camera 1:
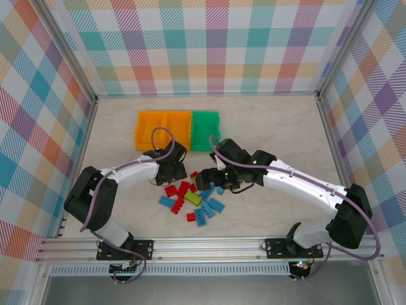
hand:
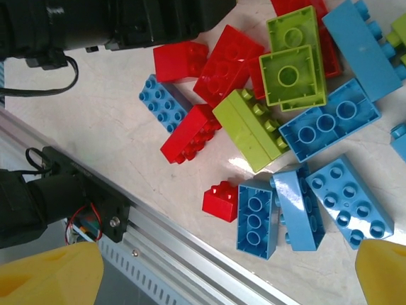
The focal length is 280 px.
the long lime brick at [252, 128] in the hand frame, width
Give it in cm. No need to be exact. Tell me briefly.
The long lime brick at [252, 128] in the hand frame measures 4cm across.
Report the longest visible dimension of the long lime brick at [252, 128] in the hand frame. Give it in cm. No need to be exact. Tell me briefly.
The length of the long lime brick at [252, 128] in the hand frame is about 6cm.
